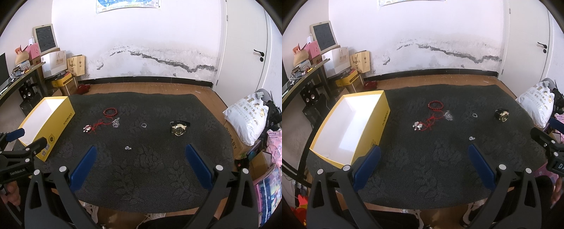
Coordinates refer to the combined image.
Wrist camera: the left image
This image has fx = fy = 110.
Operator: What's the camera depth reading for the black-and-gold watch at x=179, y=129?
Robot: 36.5 cm
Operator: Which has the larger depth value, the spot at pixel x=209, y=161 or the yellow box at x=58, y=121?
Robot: the yellow box at x=58, y=121
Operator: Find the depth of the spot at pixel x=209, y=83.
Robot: 161.3 cm
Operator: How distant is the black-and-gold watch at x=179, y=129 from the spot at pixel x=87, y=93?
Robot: 156.1 cm
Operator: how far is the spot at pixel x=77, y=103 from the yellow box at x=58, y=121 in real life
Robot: 22.0 cm
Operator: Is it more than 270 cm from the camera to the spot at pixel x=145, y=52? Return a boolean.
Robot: false
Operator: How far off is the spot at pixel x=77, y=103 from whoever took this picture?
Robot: 56.0 cm
